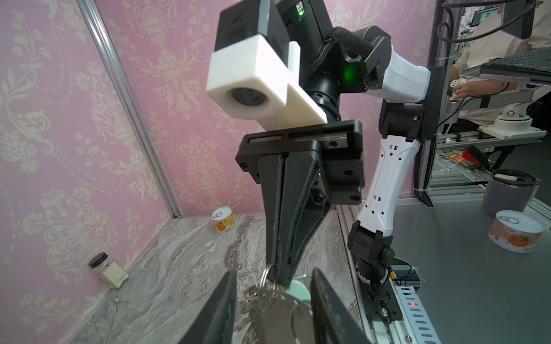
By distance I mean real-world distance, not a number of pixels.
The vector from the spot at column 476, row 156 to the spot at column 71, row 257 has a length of 1.40 m.
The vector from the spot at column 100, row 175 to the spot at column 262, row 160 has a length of 0.71 m.
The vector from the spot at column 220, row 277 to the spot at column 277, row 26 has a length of 0.61 m.
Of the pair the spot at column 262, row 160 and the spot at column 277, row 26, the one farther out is the spot at column 262, row 160.
